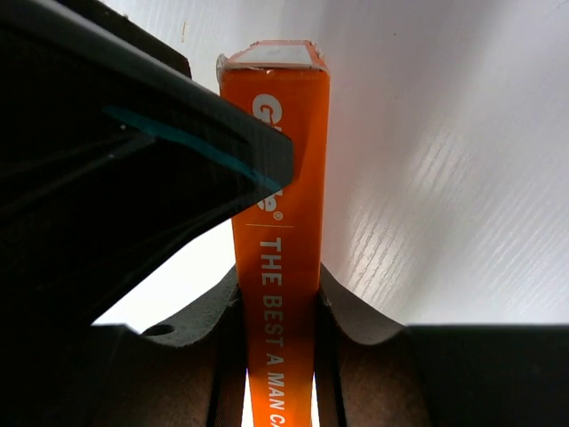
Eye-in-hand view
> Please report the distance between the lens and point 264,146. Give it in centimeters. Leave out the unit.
7.1
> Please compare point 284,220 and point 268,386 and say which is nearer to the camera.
point 284,220
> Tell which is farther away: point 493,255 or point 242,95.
point 493,255
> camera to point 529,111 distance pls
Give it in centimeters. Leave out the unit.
16.7
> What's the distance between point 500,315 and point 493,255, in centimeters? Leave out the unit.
3.9
